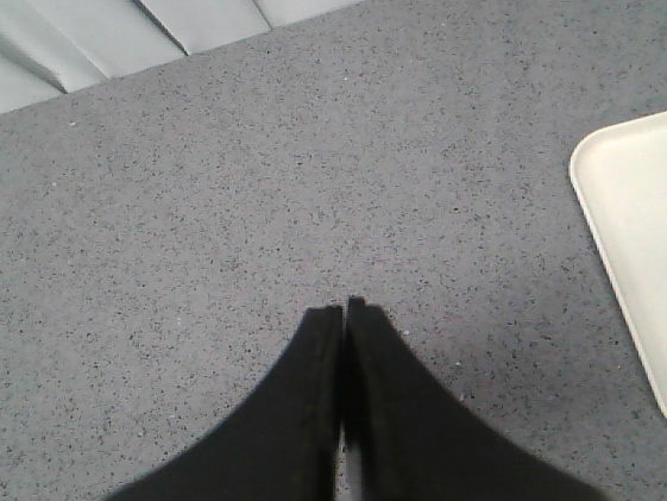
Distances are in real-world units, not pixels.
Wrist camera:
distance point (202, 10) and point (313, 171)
0.189 metres
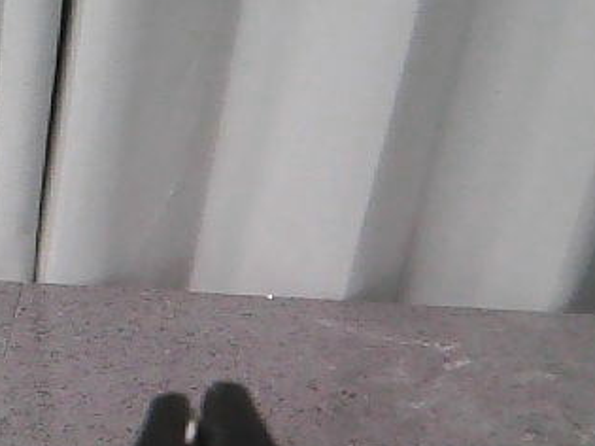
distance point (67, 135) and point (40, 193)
0.053 metres
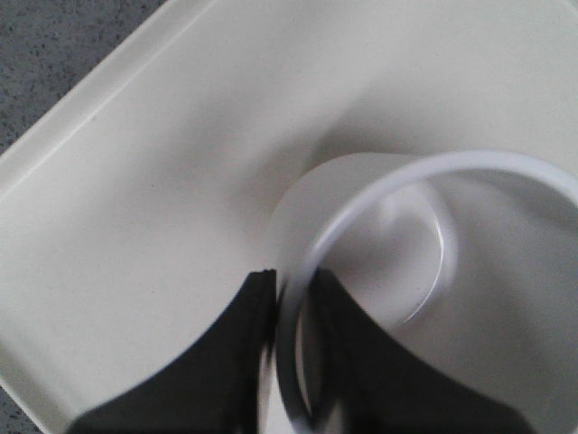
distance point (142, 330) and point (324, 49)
0.151 metres
